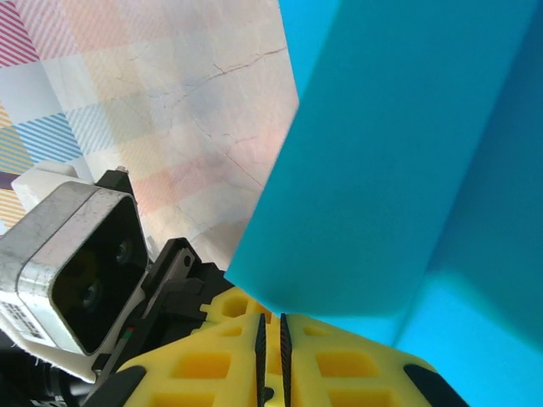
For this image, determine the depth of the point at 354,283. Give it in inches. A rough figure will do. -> 3 in
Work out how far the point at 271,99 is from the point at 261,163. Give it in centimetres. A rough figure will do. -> 3 cm
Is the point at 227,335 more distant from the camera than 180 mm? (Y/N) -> N
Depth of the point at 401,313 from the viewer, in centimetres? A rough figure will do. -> 10 cm
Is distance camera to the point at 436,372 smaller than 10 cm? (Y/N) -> Y
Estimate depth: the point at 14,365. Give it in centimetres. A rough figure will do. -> 16 cm
